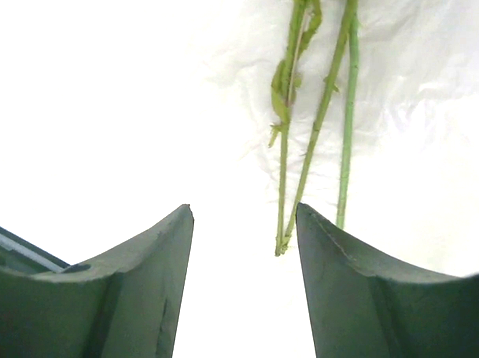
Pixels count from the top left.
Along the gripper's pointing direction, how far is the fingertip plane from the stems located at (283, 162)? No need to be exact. Roughly 7 cm
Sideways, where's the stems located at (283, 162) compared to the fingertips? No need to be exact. Right 3 cm
